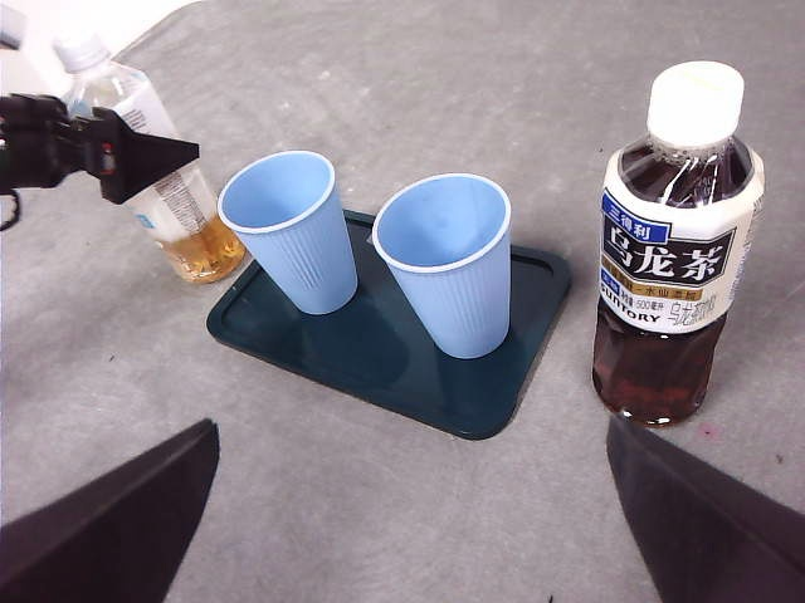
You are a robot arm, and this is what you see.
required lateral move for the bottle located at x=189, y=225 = Left
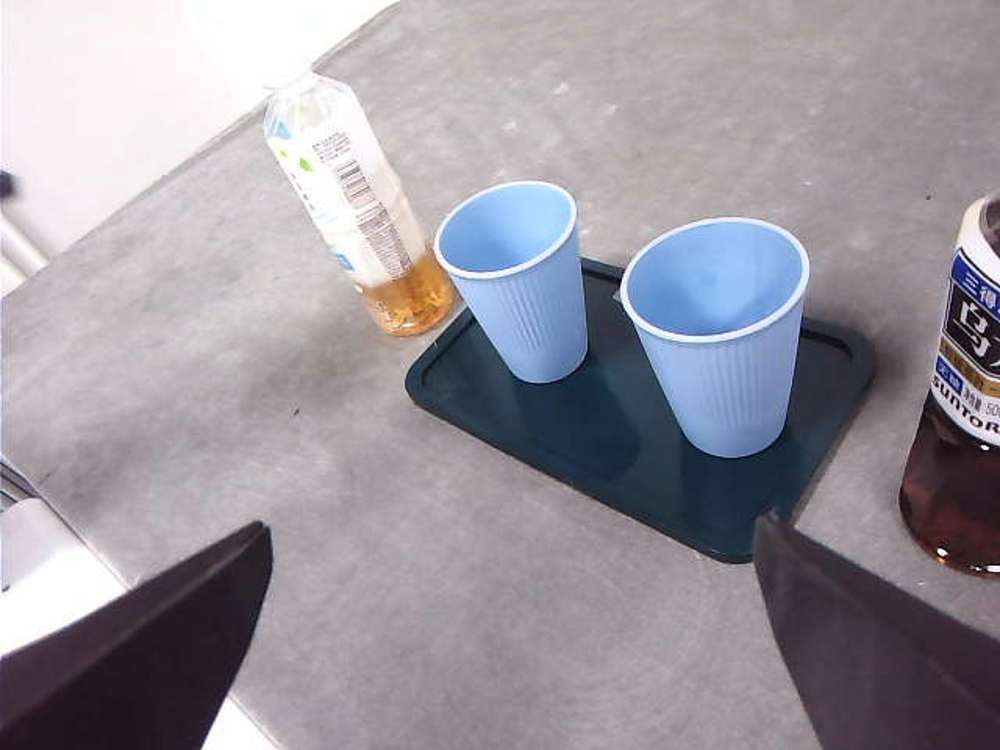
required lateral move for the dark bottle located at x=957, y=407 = Right
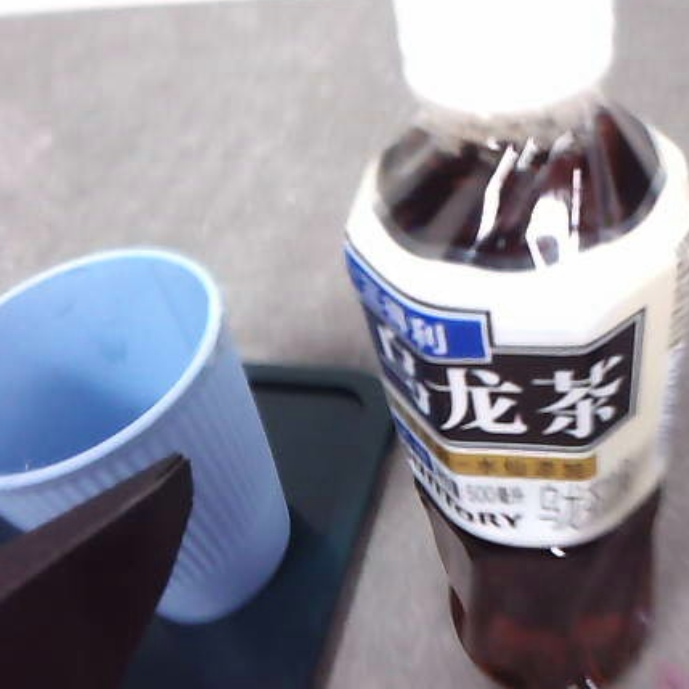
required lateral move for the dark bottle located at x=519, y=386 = Right
